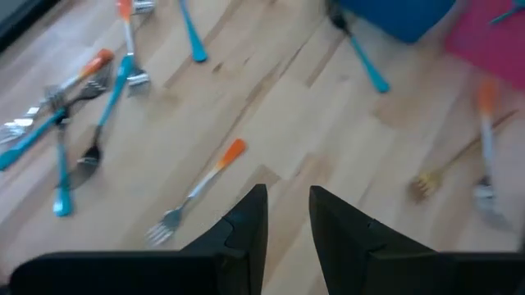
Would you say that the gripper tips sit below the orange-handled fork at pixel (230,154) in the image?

yes

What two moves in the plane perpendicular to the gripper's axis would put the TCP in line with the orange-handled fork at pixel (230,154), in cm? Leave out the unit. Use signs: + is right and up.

-5.5, -6.8

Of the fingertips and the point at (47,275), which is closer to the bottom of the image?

the point at (47,275)

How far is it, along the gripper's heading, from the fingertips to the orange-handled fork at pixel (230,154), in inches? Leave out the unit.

8.9

